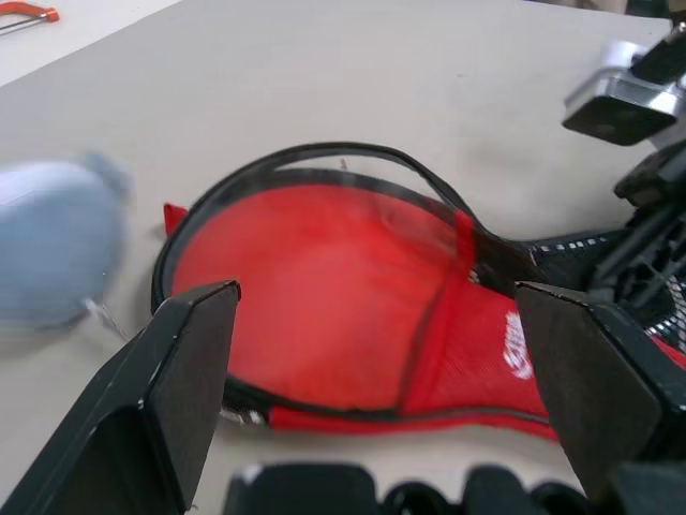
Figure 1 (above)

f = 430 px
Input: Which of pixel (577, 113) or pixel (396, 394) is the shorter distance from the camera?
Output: Pixel (396, 394)
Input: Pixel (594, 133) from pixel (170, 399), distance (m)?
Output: Approximately 0.22 metres
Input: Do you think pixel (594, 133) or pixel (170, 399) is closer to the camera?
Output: Pixel (170, 399)
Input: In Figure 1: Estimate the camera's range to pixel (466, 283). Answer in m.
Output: Approximately 0.21 metres
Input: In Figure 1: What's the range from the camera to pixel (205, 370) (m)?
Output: Approximately 0.08 metres
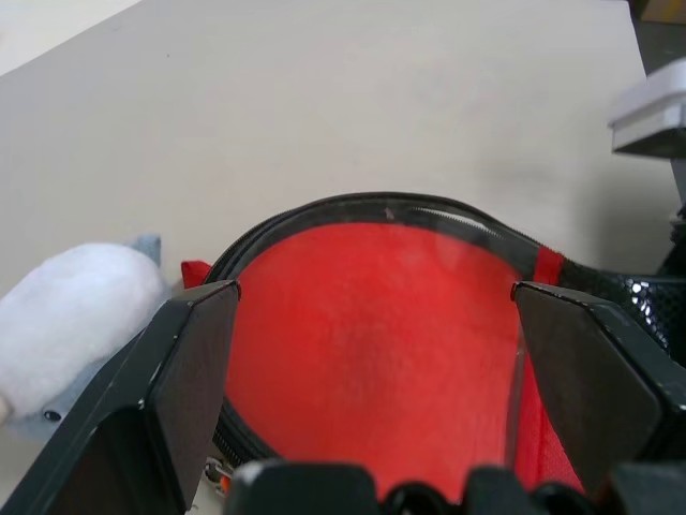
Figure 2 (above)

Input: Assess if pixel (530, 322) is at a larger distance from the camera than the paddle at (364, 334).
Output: No
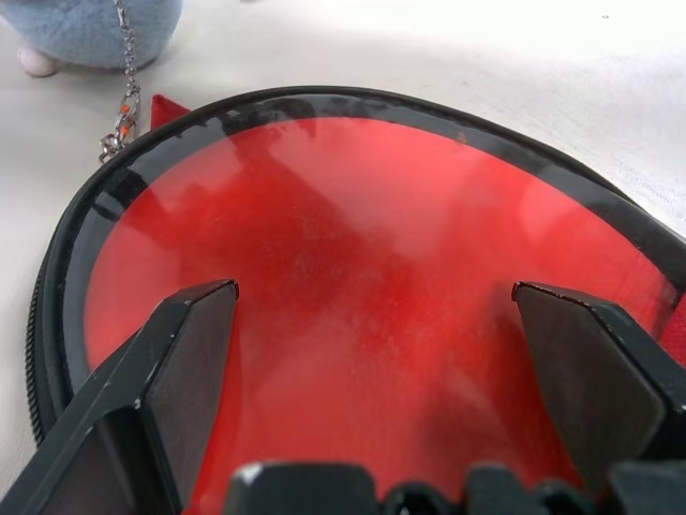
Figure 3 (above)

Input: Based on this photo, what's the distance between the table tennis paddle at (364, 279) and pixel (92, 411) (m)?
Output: Approximately 0.07 metres
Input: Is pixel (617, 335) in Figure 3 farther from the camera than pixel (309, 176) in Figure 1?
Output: No
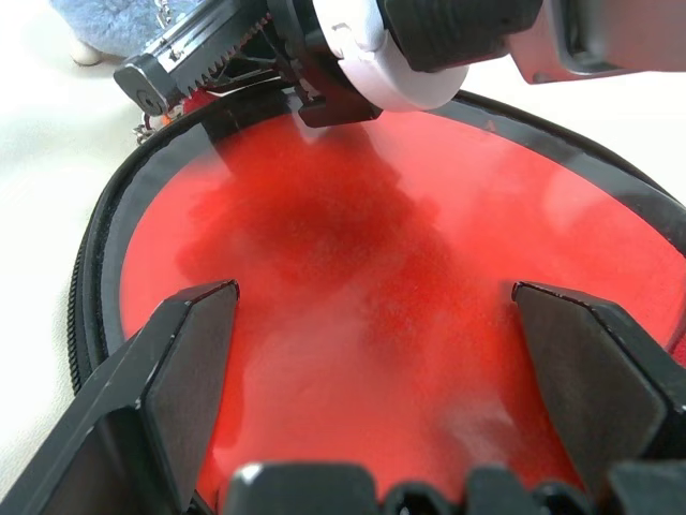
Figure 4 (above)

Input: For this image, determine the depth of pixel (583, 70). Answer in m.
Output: Approximately 0.08 metres
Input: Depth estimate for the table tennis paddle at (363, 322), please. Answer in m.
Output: Approximately 0.11 metres
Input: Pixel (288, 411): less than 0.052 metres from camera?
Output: No
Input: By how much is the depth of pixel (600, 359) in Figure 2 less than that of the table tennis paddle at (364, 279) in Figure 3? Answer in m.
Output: 0.05 metres
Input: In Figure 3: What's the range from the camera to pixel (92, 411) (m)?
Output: Approximately 0.06 metres
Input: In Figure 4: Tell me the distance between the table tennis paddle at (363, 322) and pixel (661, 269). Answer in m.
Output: Approximately 0.09 metres
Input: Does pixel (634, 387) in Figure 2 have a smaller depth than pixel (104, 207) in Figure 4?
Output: Yes
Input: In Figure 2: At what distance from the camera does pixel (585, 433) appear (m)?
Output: Approximately 0.07 metres
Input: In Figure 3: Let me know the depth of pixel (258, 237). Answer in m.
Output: Approximately 0.12 metres
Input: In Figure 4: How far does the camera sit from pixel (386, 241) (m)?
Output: Approximately 0.13 metres
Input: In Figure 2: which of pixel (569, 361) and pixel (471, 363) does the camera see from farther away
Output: Pixel (471, 363)
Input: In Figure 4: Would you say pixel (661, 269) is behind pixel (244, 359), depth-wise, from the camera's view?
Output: Yes
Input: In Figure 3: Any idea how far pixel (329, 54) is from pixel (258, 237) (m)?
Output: Approximately 0.12 metres
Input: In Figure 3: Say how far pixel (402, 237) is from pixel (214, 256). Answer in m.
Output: Approximately 0.05 metres
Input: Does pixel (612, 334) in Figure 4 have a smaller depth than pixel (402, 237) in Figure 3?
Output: Yes
